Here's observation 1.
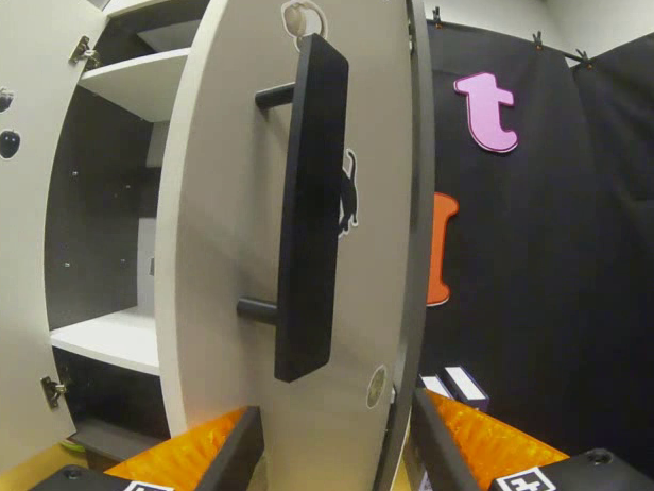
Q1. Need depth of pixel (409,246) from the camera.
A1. 13.4 in.

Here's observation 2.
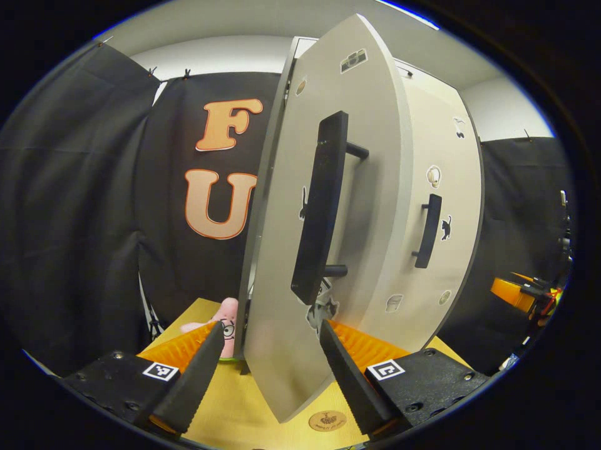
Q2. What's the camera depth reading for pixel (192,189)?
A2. 27.0 in.

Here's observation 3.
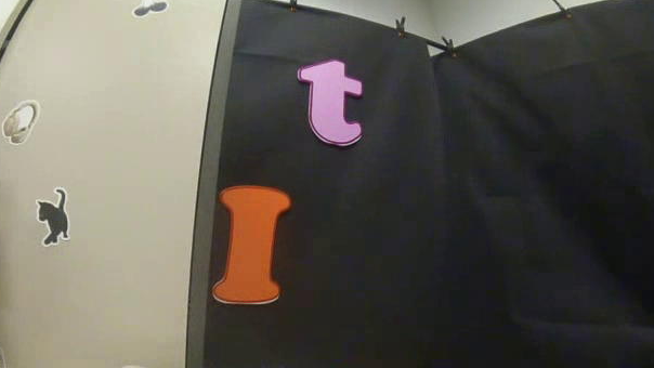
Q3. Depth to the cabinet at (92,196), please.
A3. 10.4 in.

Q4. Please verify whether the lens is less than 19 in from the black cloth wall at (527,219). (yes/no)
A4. No.

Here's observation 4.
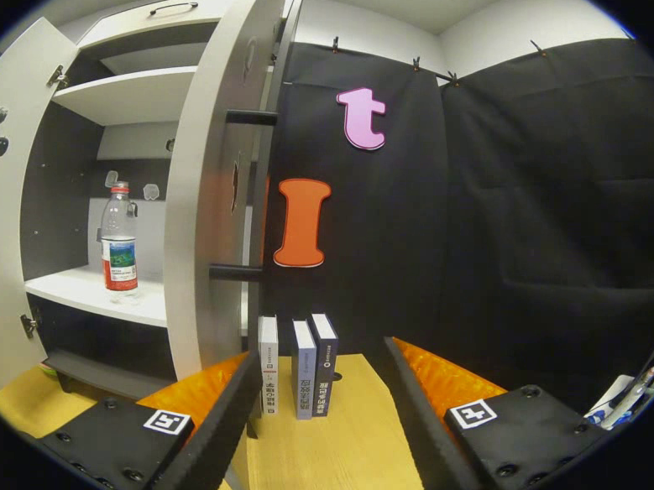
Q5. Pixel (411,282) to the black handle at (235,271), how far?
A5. 34.8 in.

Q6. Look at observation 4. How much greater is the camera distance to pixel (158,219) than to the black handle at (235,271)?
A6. 16.8 in.

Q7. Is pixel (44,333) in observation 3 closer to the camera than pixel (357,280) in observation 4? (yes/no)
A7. Yes.

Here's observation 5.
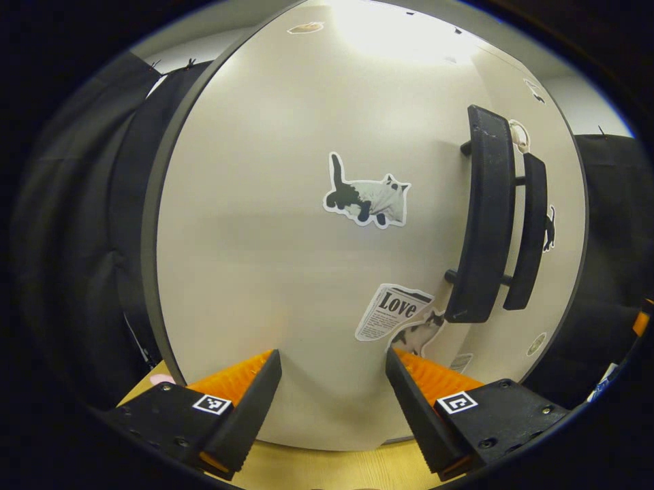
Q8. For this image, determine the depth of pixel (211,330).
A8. 5.2 in.

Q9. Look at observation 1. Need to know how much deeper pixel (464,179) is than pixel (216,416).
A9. 26.2 in.

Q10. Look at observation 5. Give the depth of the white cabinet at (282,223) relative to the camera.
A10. 4.9 in.

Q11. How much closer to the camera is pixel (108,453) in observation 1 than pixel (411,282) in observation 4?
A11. 23.2 in.

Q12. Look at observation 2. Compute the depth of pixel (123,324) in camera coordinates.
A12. 18.8 in.

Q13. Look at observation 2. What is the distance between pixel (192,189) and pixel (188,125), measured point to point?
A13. 13.7 in.

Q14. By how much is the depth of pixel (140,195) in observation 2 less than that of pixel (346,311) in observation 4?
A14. 11.7 in.

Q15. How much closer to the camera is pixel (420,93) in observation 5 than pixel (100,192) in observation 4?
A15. 15.4 in.

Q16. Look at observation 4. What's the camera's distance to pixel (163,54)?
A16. 14.8 in.

